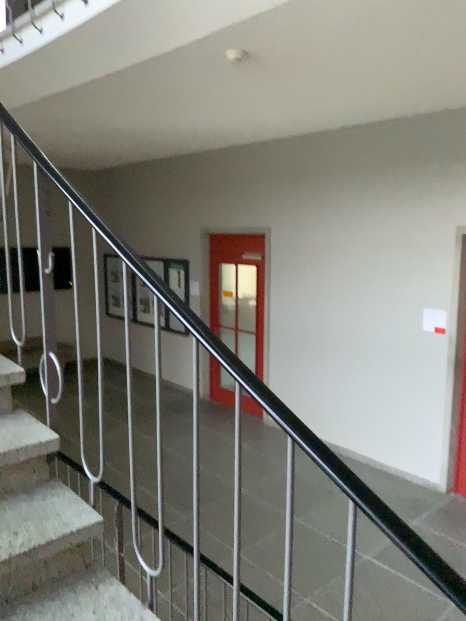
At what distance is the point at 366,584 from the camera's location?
3516 mm

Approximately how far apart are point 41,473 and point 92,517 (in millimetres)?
336

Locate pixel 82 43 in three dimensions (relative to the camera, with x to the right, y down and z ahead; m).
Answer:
(-0.91, -1.58, 3.15)

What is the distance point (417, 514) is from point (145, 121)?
4.33 metres

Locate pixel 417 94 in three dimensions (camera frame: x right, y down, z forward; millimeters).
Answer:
(1379, -1556, 3857)

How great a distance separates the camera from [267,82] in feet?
11.5

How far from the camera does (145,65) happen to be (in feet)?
10.4

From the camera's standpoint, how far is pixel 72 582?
4.91ft

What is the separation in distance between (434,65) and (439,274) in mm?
1975

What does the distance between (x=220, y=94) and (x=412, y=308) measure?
2.59m

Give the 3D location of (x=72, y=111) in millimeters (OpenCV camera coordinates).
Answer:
(-1322, -1595, 4305)

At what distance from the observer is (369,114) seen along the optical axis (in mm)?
4609

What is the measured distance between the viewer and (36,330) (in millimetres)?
1970

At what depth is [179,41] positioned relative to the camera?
9.19 feet

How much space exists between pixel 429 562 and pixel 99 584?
1.04m

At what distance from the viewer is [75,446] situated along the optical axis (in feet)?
5.79

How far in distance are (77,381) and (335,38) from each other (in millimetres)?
2232

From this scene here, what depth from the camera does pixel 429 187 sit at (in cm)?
465
